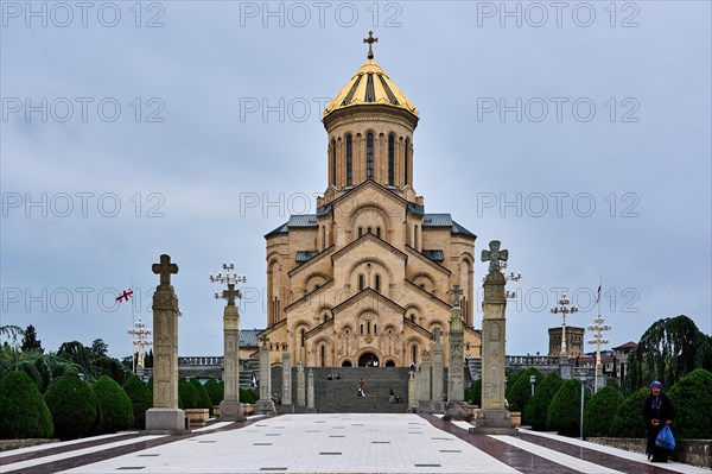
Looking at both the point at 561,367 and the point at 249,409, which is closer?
the point at 249,409

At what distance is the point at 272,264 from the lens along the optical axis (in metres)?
63.8

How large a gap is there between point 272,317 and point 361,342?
11.2 meters

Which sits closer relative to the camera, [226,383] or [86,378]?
[226,383]

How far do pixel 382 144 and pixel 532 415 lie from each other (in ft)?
131

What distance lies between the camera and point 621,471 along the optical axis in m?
10.3

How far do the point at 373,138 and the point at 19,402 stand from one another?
4626cm

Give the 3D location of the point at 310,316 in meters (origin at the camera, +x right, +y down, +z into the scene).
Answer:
(-2.89, 5.02, 55.84)

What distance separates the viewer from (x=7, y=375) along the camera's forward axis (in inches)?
612

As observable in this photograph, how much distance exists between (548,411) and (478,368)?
3279 cm

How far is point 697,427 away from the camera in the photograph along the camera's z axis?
1277cm

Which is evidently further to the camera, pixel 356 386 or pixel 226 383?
pixel 356 386

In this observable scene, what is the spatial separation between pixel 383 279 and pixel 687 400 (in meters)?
44.0

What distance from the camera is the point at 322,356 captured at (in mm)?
53719

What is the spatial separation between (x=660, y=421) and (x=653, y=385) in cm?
46

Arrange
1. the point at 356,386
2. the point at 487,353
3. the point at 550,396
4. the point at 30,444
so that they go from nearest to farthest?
the point at 30,444, the point at 487,353, the point at 550,396, the point at 356,386

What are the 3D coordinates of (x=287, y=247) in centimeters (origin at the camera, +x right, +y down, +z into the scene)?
(-483, 76, 6256)

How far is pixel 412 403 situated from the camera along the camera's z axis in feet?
125

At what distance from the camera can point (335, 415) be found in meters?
32.2

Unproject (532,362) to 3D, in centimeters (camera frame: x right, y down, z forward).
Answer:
(1121, 800, 5619)

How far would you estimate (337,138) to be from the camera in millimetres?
60969

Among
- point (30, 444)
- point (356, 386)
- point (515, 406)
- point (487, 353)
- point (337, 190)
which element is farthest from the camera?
point (337, 190)

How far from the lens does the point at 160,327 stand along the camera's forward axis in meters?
17.2
